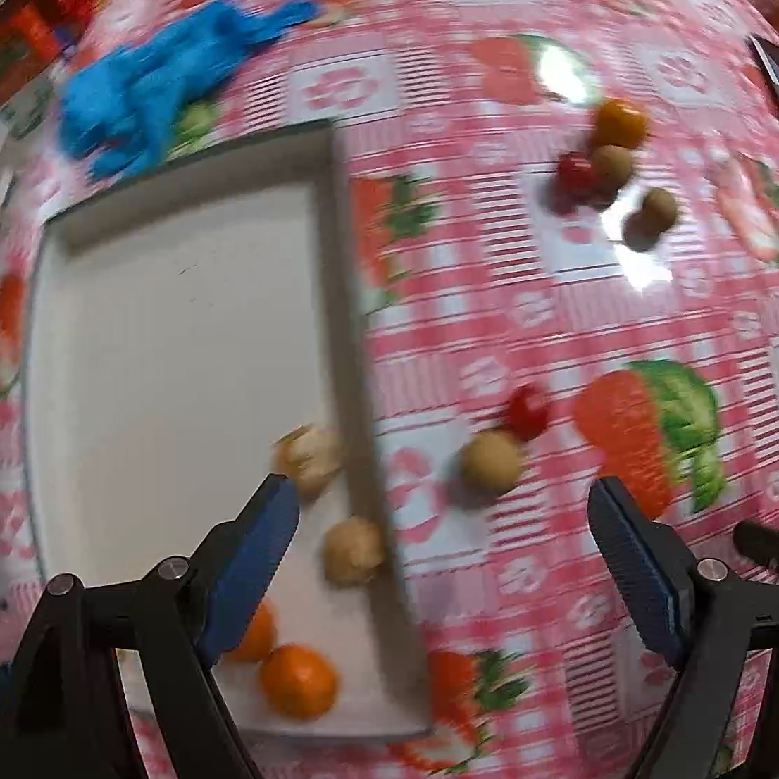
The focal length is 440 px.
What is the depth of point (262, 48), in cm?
24.4
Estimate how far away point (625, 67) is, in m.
0.242
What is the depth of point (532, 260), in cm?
21.0
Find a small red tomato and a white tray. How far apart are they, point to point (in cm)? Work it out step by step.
Small red tomato: pixel (530, 408), depth ≈ 18.0 cm
White tray: pixel (193, 312), depth ≈ 20.0 cm
Difference across the image ≈ 17.3 cm
Depth difference = 20.0 − 18.0 = 2.0 cm
Distance = √(difference across the image² + depth difference²) = √(17.3² + 2.0²) = 17.4 cm
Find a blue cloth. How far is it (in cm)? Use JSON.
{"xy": [122, 102], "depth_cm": 21.3}
